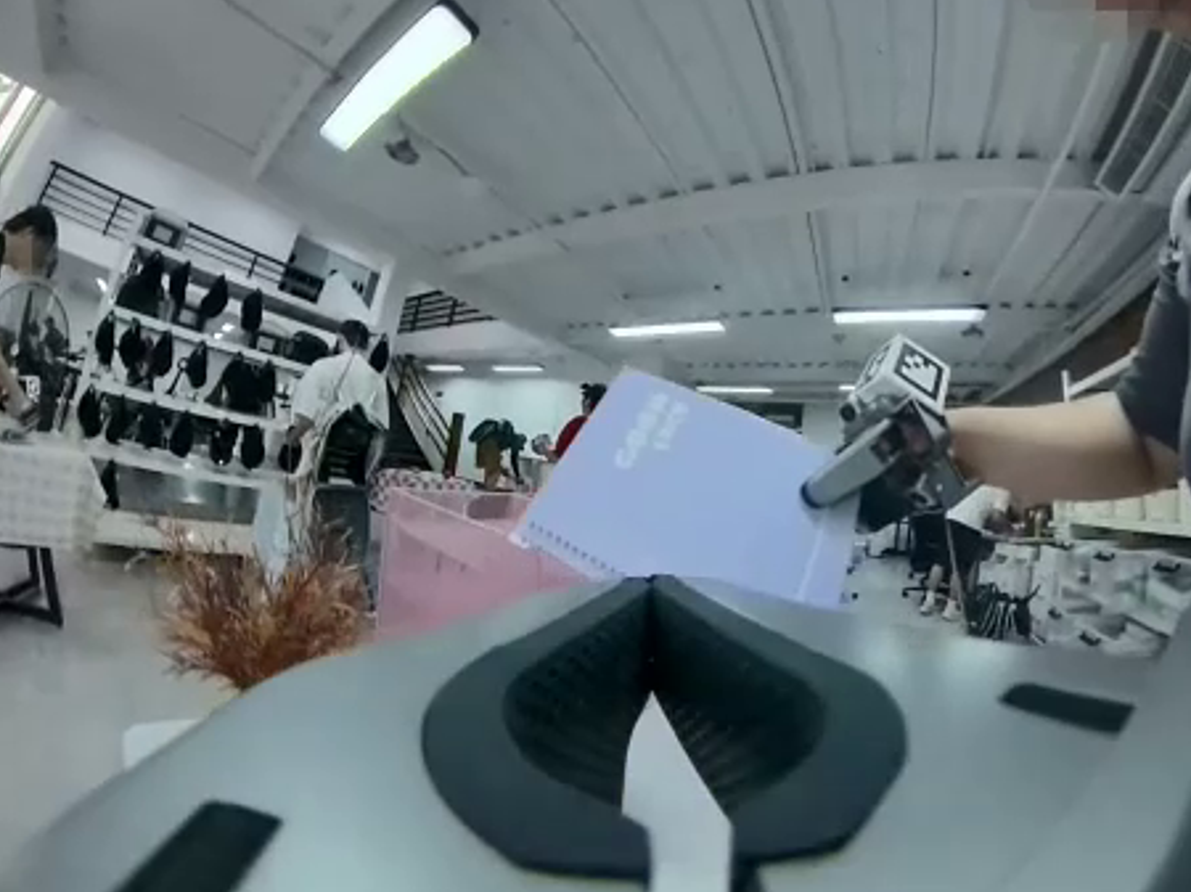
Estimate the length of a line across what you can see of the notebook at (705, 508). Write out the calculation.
True span ≈ 24.7 cm
Edge pixels: (568, 455), (847, 563)
Span in pixels = √((847 − 568)² + (563 − 455)²) = 299 px
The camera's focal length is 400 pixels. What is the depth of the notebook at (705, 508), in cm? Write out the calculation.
Distance from the camera = focal length × true span ÷ span in pixels = 400 × 24.7 ÷ 299 = 33.0 cm
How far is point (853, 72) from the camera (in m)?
1.376
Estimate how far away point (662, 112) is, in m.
1.802
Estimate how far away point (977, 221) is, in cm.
207.6
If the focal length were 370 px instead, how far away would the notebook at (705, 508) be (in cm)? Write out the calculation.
Distance from the camera = focal length × true span ÷ span in pixels = 370 × 24.7 ÷ 299 = 30.6 cm
